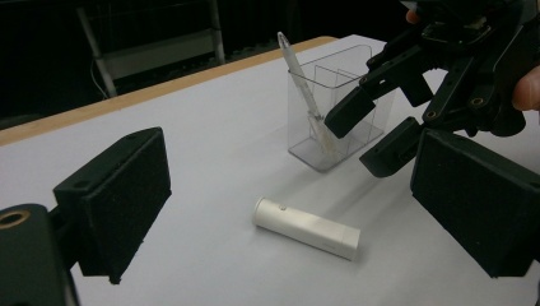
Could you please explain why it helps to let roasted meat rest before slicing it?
Resting lets the juices settle back through the meat, so less is lost when it is sliced.
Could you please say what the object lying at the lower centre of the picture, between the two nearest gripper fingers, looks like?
A whitish cylindrical object
whats closer to the camera the pen located at [299, 77] or the spot at [148, 288]
Format: JSON
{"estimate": "spot at [148, 288]"}
distance camera the spot at [503, 26]
(in inches) Format: JSON
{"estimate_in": 6.4}
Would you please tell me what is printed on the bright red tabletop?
The tabletop surface is actually white rather than red, and no printing is visible on it.
Camera distance of the spot at [159, 56], in inches? Format: JSON
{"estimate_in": 69.9}
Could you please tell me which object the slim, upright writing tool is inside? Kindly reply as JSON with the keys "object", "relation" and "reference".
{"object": "pen", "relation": "in", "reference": "clear plastic holder"}
